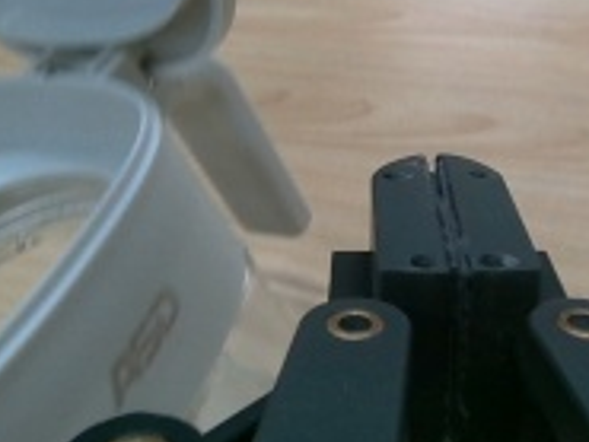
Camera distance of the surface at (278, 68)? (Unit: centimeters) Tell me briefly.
Around 31 centimeters.
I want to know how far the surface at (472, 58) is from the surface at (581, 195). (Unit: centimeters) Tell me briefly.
Best guess: 9 centimeters.
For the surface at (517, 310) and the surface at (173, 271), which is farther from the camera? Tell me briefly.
Looks like the surface at (173, 271).
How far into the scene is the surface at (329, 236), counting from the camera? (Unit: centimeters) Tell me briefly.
About 23 centimeters.
